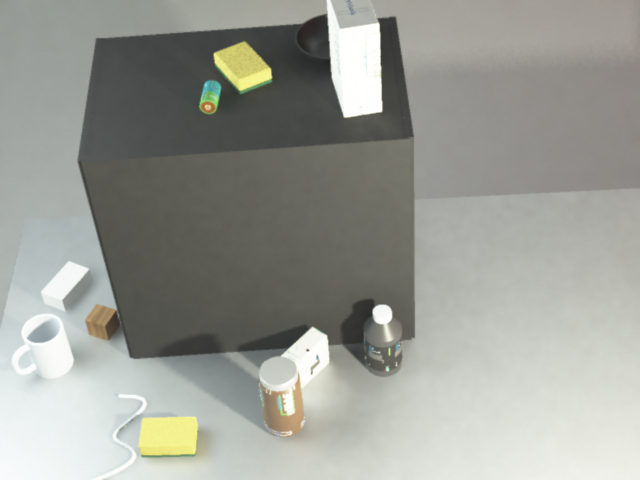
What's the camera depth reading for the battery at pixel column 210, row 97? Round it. Depth: 6 ft.
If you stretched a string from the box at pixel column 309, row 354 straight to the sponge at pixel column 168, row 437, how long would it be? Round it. The distance is about 1 ft.
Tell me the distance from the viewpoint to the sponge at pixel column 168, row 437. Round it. I'd estimate 6 ft.
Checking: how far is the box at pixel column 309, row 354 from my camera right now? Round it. That's 7 ft.
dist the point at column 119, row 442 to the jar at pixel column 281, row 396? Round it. They're about 1 ft apart.
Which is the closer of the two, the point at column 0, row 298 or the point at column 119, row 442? The point at column 119, row 442 is closer to the camera.
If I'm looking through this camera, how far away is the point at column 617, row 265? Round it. Around 7 ft.
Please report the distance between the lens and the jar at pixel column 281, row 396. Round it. Somewhere near 6 ft.
